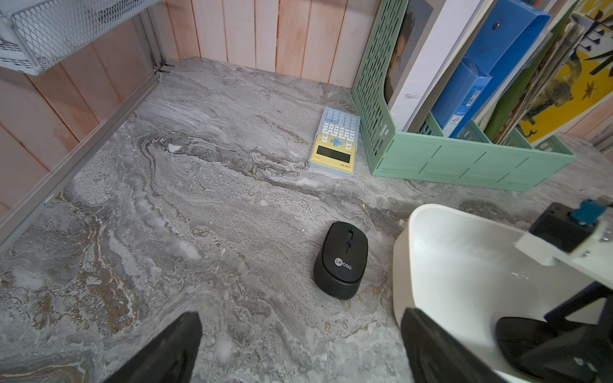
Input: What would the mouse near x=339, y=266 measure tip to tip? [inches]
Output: 3.5 inches
